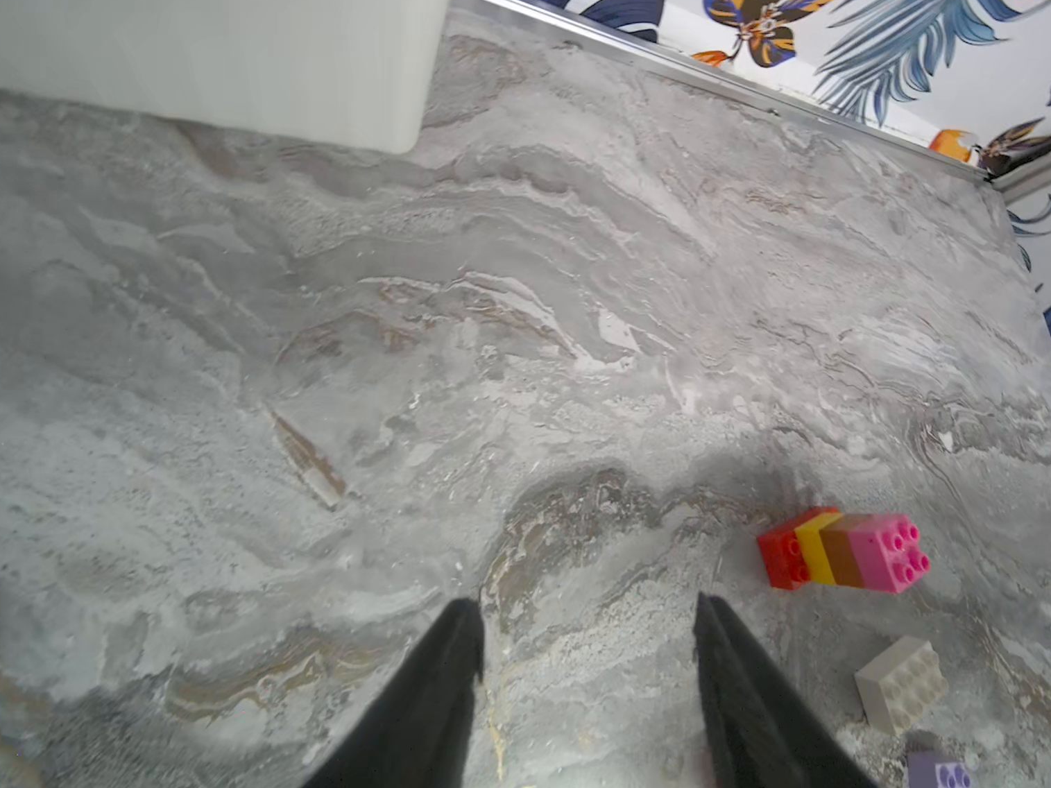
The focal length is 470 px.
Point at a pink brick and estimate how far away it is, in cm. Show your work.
Pixel: (885, 538)
Edge pixels: (858, 563), (918, 541)
Size in the image = sqrt((918 - 858)^2 + (563 - 541)^2) = 64 px
True size: about 3.7 cm
Distance from the camera = focal length * true size / size in the image = 470 * 3.7 / 64 = 27.2 cm
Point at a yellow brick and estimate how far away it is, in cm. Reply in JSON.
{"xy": [811, 530], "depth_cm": 29.7}
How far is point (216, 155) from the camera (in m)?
0.236
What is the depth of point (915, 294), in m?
0.486
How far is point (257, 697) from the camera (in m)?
0.189
